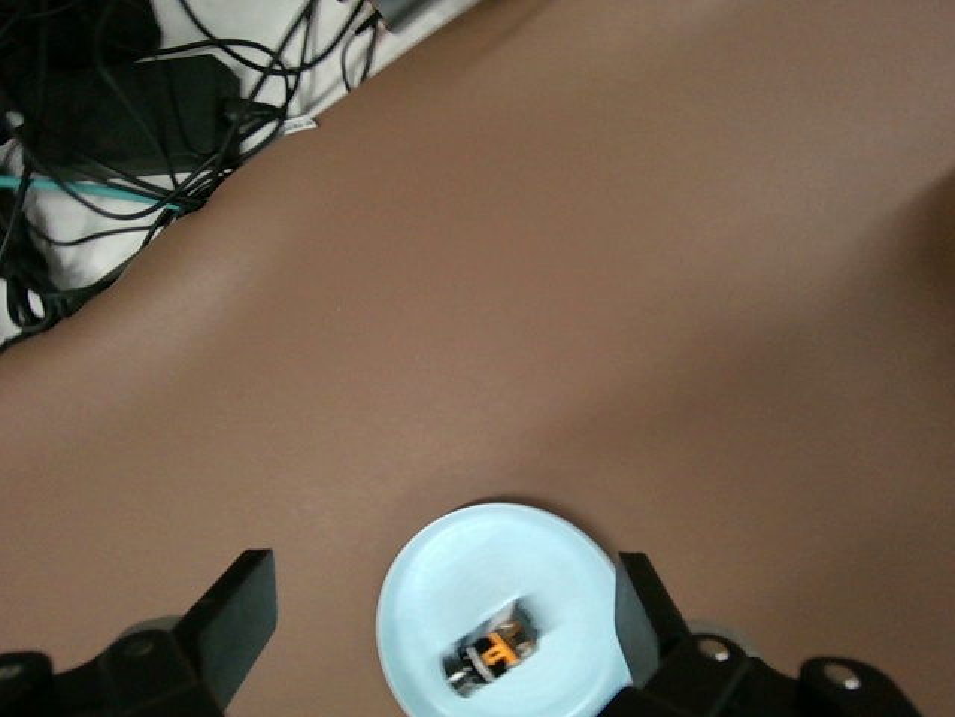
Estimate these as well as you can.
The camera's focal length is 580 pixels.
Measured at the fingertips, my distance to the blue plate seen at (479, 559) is 0.273 m.
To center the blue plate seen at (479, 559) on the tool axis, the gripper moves 0.008 m right and 0.103 m down.
